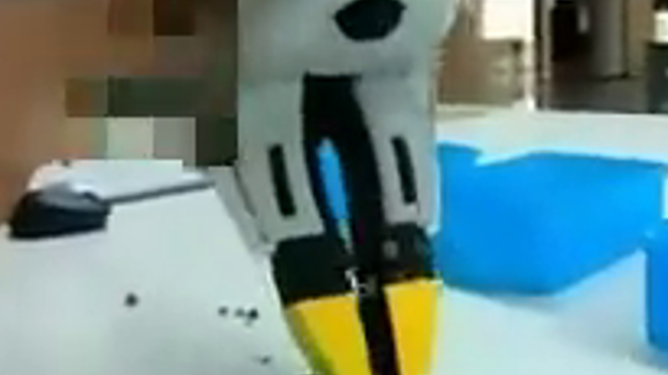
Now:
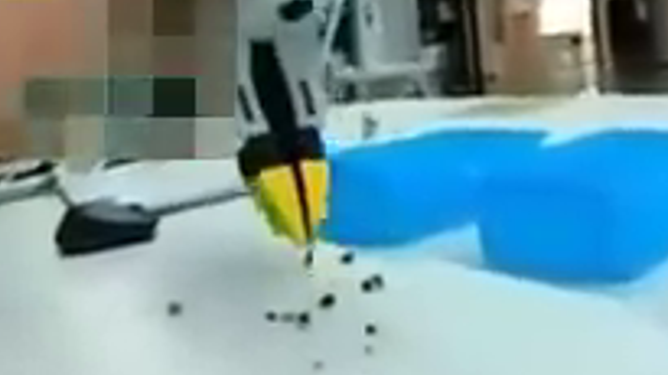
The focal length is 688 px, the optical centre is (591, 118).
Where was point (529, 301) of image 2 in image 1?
[460, 310]
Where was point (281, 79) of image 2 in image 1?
moved
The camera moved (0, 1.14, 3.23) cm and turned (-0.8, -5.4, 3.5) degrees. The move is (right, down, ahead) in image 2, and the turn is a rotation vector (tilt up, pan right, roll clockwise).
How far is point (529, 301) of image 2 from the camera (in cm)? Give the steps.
Same point in image 1: (460, 310)
Lens distortion: too large to triangulate
Estimated depth ≈ 33.5 cm
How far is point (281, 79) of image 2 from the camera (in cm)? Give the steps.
Same point in image 1: it moved, so can't triangulate
Estimated depth ≈ 38.9 cm
